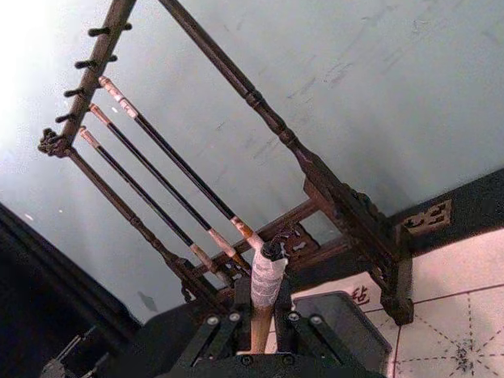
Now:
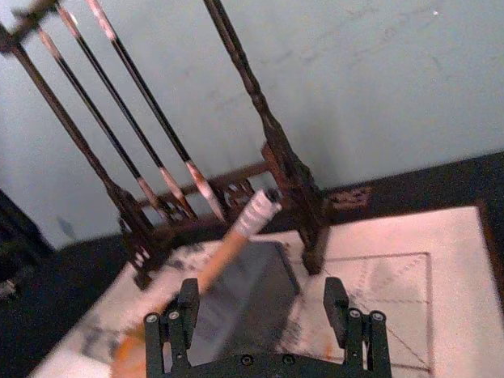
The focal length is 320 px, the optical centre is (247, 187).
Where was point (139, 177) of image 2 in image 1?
[192, 244]
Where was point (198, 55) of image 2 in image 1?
[225, 109]
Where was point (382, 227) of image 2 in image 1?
[479, 248]
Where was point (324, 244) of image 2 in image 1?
[409, 282]
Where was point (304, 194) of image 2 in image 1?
[366, 227]
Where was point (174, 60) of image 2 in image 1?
[204, 120]
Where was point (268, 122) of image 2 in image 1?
[303, 157]
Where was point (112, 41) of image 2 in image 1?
[135, 119]
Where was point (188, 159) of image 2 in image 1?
[233, 216]
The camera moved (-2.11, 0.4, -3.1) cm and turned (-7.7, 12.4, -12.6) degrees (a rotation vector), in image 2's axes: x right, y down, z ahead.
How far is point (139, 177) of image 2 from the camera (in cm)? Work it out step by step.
Match in image 1: (192, 244)
Lens distortion: small
Corrected for the turn = (192, 244) rotated by (7.7, -12.4, 12.6) degrees = (111, 181)
Disparity in x = 111 - 139 = -28 px
Pixels from centre = 111 - 247 = -136 px
Depth = (focal length * move right - pixels from centre * move ahead) / disparity = (320 * (-2.11) - (-136) * (-3.1)) / (-28) = (-675.2 - 421.6) / (-28) = -1096.8 / (-28) = 39.2 cm
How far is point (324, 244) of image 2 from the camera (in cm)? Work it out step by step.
Match in image 1: (409, 282)
Lens distortion: small
Corrected for the turn = (409, 282) rotated by (7.7, -12.4, 12.6) degrees = (309, 254)
Disparity in x = 309 - 324 = -15 px
Pixels from centre = 309 - 247 = 62 px
Depth = (focal length * move right - pixels from centre * move ahead) / disparity = (320 * (-2.11) - 62 * (-3.1)) / (-15) = (-675.2 - (-192.2)) / (-15) = -483 / (-15) = 32.2 cm
